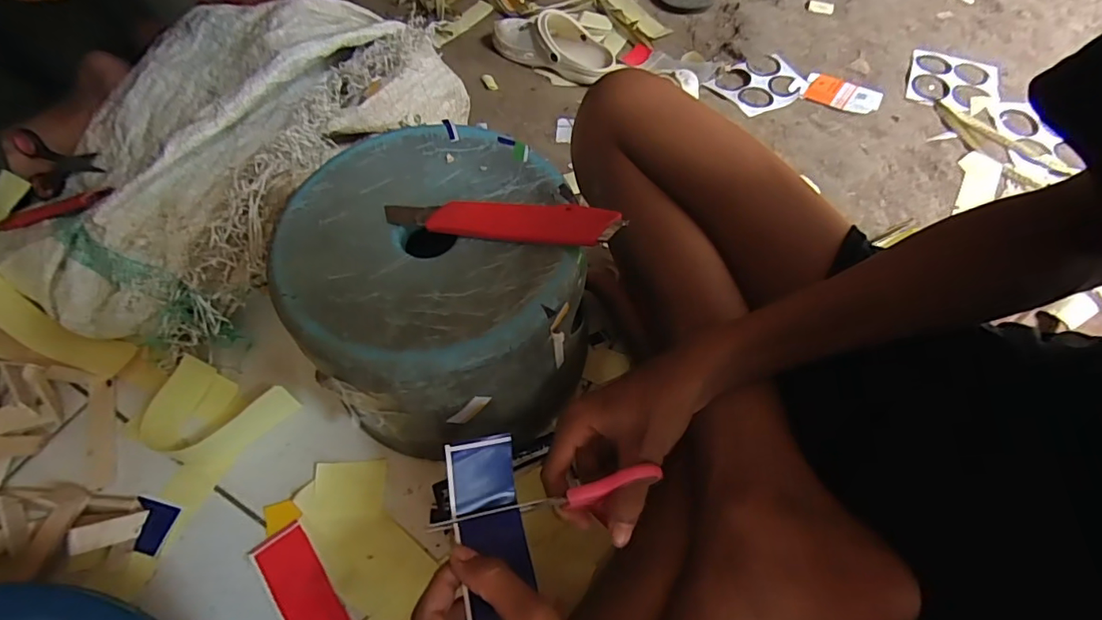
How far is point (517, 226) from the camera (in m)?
0.365
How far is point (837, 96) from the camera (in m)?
0.834
